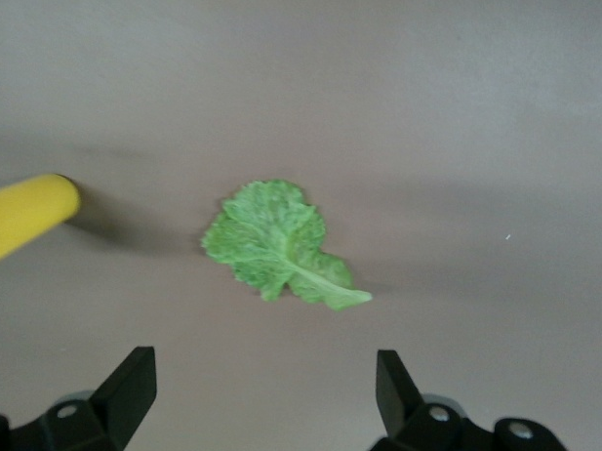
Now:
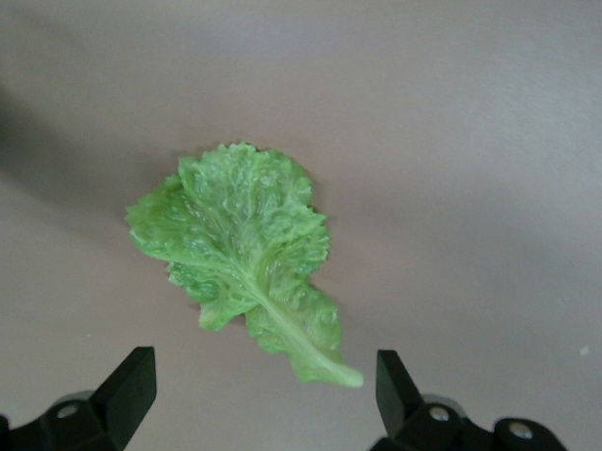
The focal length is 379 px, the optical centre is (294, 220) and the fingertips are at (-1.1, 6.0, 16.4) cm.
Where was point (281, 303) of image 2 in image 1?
[307, 267]
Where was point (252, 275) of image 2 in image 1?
[284, 255]
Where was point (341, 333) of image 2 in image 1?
[350, 275]
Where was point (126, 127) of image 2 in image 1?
[186, 194]
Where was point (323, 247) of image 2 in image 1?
[321, 226]
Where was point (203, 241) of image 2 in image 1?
[250, 244]
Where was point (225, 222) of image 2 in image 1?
[259, 229]
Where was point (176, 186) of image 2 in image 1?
[224, 219]
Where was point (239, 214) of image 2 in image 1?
[265, 222]
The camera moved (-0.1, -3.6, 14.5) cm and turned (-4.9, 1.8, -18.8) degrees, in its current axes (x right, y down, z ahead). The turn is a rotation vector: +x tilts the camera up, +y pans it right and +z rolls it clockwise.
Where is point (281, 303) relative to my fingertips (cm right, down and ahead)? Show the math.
In image 1: (307, 267)
Lens distortion: small
Without the rotation = (307, 267) rotated by (4.9, -1.8, 18.8) degrees = (285, 235)
Disparity in y = 235 - 303 = -68 px
Pixels from centre = 235 - 220 = 15 px
Depth = (focal length * move down - pixels from centre * move ahead) / disparity = (379 * (-3.6) - 15 * 14.5) / (-68) = (-1364.4 - 217.5) / (-68) = -1581.9 / (-68) = 23.3 cm
Right of the camera = (x - centre x) * depth / focal length = (281 - 294) * 23.3 / 379 = -0.8 cm
Down from the camera = (y - centre y) * depth / focal length = (303 - 220) * 23.3 / 379 = 5.1 cm
From the fingertips = (right, down, depth) - fingertips = (-0.8, 5.1, 23.3) - (-1.1, 6.0, 16.4) = (0.3, -0.9, 6.9) cm
Between the fingers? no
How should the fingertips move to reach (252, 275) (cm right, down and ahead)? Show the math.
In image 1: (284, 255)
Lens distortion: small
Without the rotation = (284, 255) rotated by (4.9, -1.8, 18.8) degrees = (267, 216)
Disparity in y = 216 - 275 = -59 px
Pixels from centre = 216 - 220 = -4 px
Depth = (focal length * move down - pixels from centre * move ahead) / disparity = (379 * (-3.6) - (-4) * 14.5) / (-59) = (-1364.4 - (-58)) / (-59) = -1306.4 / (-59) = 22.1 cm
Right of the camera = (x - centre x) * depth / focal length = (252 - 294) * 22.1 / 379 = -2.4 cm
Down from the camera = (y - centre y) * depth / focal length = (275 - 220) * 22.1 / 379 = 3.2 cm
From the fingertips = (right, down, depth) - fingertips = (-2.4, 3.2, 22.1) - (-1.1, 6.0, 16.4) = (-1.3, -2.8, 5.7) cm
Between the fingers? no
